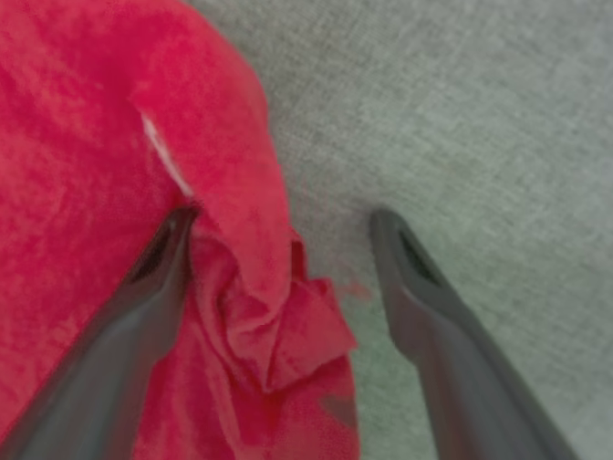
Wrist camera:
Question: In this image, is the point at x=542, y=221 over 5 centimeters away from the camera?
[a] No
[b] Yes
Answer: [b] Yes

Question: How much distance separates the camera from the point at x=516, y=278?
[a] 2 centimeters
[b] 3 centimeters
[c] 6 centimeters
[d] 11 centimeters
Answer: [d] 11 centimeters

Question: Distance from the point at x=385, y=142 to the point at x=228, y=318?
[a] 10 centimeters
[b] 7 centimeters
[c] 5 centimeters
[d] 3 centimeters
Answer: [c] 5 centimeters

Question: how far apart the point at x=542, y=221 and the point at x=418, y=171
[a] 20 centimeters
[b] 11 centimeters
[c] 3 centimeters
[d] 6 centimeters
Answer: [c] 3 centimeters

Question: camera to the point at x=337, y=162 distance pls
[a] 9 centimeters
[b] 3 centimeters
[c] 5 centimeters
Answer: [a] 9 centimeters

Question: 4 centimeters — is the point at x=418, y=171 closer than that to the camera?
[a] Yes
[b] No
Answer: [b] No

